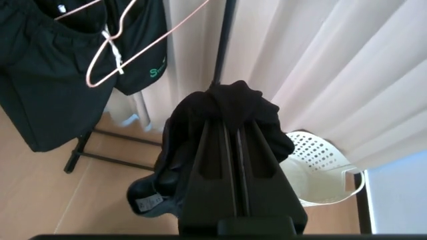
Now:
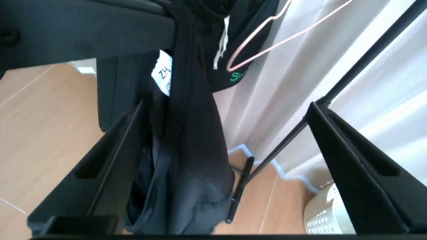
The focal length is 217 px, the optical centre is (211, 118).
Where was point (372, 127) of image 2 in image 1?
[281, 92]
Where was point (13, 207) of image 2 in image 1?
out of view
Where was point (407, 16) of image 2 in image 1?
[228, 11]
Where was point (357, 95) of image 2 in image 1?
[263, 67]
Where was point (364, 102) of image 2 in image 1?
[268, 72]
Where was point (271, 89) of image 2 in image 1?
[195, 75]
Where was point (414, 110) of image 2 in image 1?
[305, 72]
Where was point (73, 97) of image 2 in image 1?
hidden
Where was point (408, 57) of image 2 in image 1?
[283, 30]
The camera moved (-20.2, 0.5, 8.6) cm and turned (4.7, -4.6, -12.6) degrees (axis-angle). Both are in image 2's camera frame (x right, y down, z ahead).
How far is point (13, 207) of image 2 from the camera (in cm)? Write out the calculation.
In image 1: out of view, so can't triangulate
Estimated depth ≈ 101.9 cm
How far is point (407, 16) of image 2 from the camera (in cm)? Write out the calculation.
In image 1: (228, 11)
Lens distortion: small
Corrected for the turn = (228, 11) rotated by (-4.7, 4.6, 12.6) degrees = (265, 39)
Disparity in x = 265 − 407 = -142 px
Pixels from centre = 265 − 211 = 54 px
Depth = (focal length × move right − pixels from centre × move ahead) ÷ disparity = (217 × (-20.2) − 54 × 8.6) ÷ (-142) = (-4383.4 − 464.4) ÷ (-142) = -4847.8 ÷ (-142) = 34.1 cm
